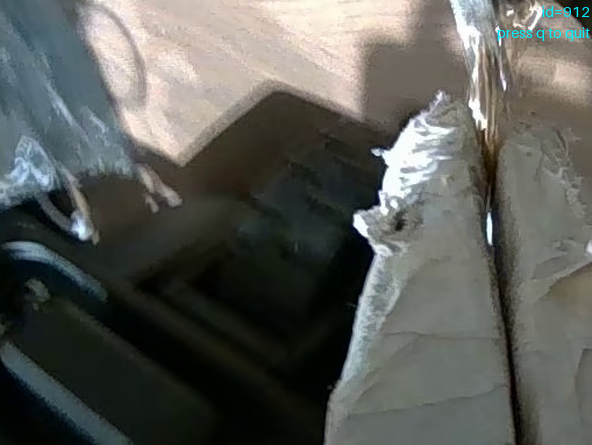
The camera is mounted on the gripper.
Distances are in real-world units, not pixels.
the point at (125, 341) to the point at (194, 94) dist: 28.6 centimeters
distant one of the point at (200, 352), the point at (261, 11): The point at (261, 11)
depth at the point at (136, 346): 32.0 centimeters
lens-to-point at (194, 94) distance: 55.8 centimeters
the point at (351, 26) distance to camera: 39.9 centimeters
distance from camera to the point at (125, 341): 30.7 centimeters
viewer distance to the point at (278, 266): 34.7 centimeters
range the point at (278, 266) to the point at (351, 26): 14.0 centimeters
